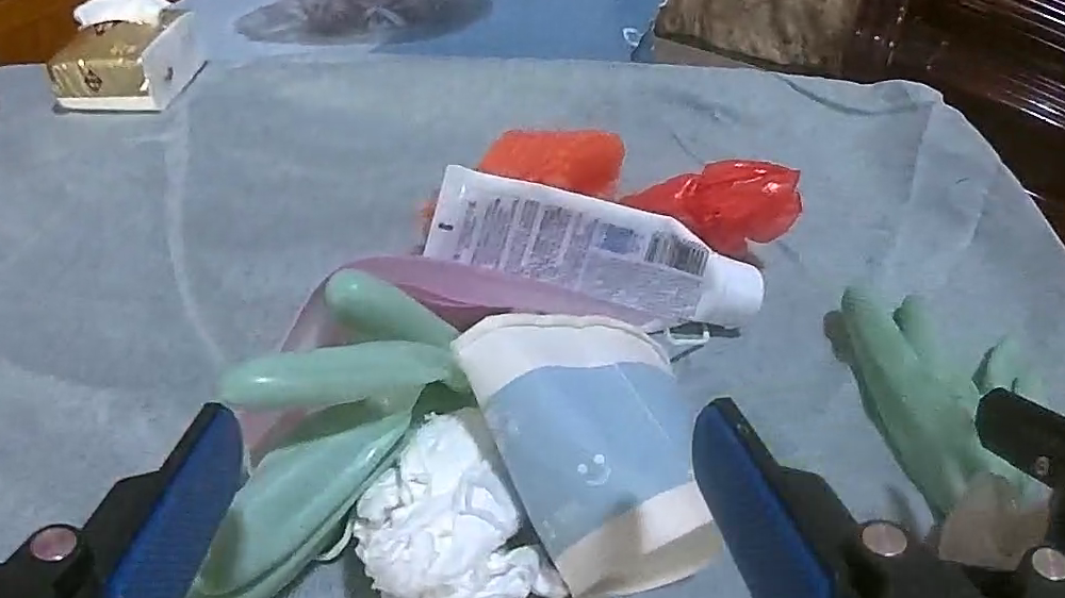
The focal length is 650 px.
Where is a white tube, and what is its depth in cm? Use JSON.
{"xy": [640, 260], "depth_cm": 24.2}
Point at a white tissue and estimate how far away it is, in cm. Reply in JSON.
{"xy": [433, 519], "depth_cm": 15.2}
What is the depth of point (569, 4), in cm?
67.6
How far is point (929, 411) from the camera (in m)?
0.19
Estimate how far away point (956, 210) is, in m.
0.30
